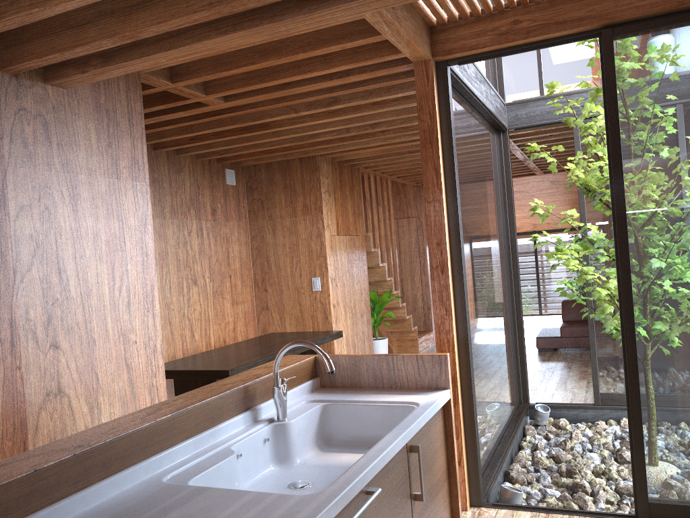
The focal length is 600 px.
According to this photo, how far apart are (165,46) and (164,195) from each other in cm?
283

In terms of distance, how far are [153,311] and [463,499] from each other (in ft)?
5.90

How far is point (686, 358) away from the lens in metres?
2.66

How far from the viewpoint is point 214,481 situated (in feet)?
5.29

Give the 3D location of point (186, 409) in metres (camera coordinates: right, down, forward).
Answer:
(-0.48, 0.42, 1.71)

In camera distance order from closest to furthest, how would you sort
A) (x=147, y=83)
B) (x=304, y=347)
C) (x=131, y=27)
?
(x=131, y=27) < (x=147, y=83) < (x=304, y=347)

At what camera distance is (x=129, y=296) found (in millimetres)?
2667

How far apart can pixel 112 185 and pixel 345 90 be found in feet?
4.81

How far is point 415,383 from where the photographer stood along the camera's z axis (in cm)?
230

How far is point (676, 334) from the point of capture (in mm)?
2669

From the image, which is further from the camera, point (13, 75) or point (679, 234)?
point (679, 234)

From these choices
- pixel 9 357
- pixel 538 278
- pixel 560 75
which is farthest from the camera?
pixel 538 278

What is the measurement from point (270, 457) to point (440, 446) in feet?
2.06

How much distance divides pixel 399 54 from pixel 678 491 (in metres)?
2.40

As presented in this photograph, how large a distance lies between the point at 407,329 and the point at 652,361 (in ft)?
16.9

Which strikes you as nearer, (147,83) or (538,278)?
(147,83)

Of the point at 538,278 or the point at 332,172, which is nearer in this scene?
the point at 332,172

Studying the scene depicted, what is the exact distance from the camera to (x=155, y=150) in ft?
15.5

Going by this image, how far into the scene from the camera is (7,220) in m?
2.15

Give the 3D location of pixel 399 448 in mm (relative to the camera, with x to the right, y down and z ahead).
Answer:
(126, 526, 1695)

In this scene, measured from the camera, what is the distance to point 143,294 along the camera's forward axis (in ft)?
9.02

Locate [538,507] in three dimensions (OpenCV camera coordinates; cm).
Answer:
(91, 122, 297)

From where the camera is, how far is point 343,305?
5.85 m
